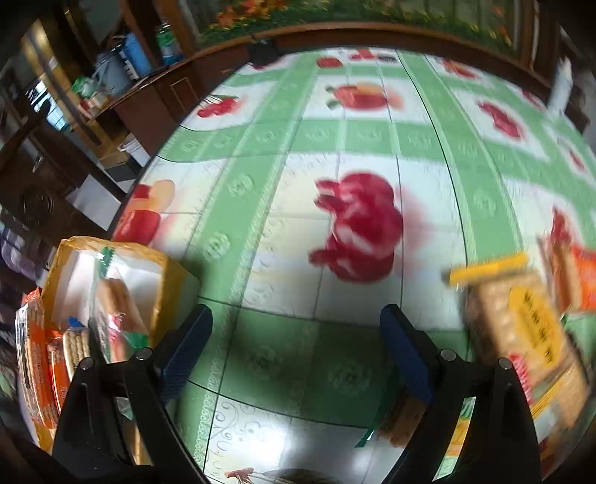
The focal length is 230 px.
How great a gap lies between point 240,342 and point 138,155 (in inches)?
73.69

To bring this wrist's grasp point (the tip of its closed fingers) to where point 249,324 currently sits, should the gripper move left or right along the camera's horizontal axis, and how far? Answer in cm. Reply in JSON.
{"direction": "left", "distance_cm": 2.7}

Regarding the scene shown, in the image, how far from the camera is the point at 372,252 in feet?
0.441

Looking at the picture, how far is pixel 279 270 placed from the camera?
5.55 inches

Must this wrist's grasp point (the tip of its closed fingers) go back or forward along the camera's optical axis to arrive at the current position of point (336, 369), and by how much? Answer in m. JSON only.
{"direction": "back", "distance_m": 0.023}

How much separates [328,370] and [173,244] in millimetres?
148

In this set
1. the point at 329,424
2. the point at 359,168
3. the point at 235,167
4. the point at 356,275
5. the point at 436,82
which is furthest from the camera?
the point at 436,82

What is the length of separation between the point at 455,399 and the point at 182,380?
9.6cm

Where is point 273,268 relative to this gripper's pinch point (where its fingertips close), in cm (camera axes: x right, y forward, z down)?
(-1.4, 1.2, -2.1)

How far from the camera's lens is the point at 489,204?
5.12 inches

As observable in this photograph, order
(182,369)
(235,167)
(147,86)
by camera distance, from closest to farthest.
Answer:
1. (182,369)
2. (235,167)
3. (147,86)

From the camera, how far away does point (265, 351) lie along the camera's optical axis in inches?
4.70

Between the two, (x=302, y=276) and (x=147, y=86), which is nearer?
(x=302, y=276)

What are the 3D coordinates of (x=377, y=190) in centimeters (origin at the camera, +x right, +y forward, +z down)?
(5.9, 15.5, -4.0)

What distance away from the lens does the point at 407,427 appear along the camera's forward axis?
2.79 inches

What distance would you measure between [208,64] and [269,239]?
1236 millimetres

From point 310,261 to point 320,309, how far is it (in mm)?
31

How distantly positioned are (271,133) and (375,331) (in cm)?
19.9

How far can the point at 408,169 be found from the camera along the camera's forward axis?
0.521 feet

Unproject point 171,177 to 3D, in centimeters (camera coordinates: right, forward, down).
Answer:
(-13.3, 21.2, -7.3)

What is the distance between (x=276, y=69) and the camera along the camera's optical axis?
316mm

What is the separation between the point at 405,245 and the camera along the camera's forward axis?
0.132 meters

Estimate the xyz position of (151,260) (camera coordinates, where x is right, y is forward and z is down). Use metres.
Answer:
(-0.084, 0.114, 0.008)

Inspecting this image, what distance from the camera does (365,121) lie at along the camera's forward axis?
0.643 feet

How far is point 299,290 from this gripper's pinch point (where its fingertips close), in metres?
0.009

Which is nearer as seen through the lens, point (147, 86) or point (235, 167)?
point (235, 167)
